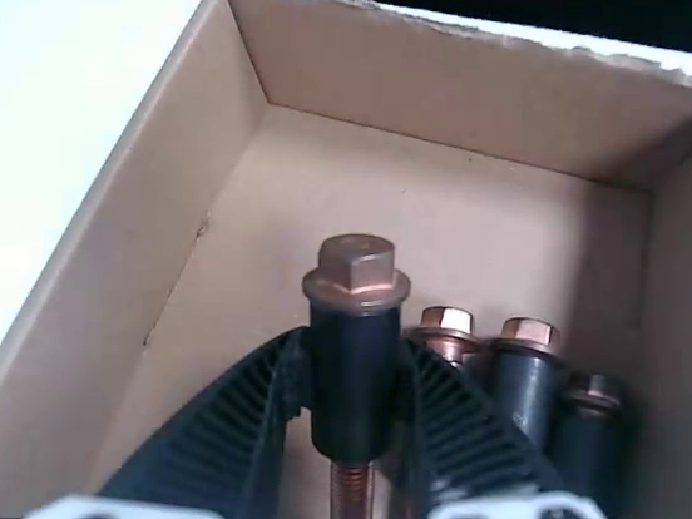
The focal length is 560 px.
which is deeper the box at [151, 243] or the sleeve at [352, 399] Answer: It would be the box.
which is deeper the bolt at [356, 268] or the spot at pixel [619, 251] Answer: It would be the spot at pixel [619, 251].
which is deeper the spot at pixel [413, 213] or the spot at pixel [172, 477] Answer: It would be the spot at pixel [413, 213].
which is deeper the spot at pixel [646, 502] or the spot at pixel [471, 147] Answer: It would be the spot at pixel [471, 147].
which is deeper the spot at pixel [90, 144] or the spot at pixel [621, 183] Answer: It would be the spot at pixel [90, 144].
Please give distance of the box at [151, 243] from the sleeve at [352, 399]. Answer: Approximately 11 cm.
Can you measure the spot at pixel [619, 251] to the bolt at [356, 268]? Answer: I'd say 13 cm.
